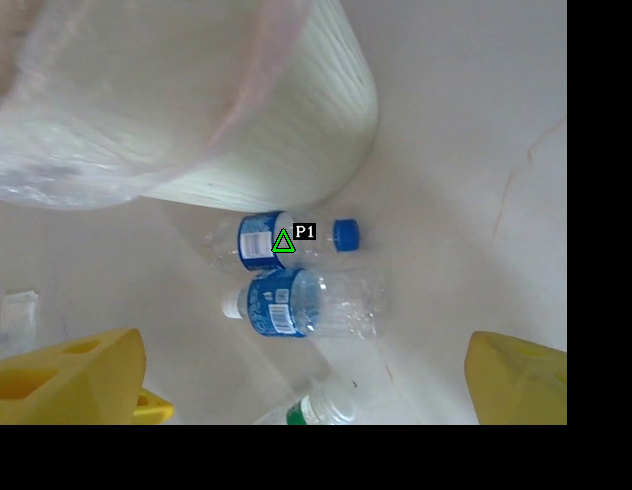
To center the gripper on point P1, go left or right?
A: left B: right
A
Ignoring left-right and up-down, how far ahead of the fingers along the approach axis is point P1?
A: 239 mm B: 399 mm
A
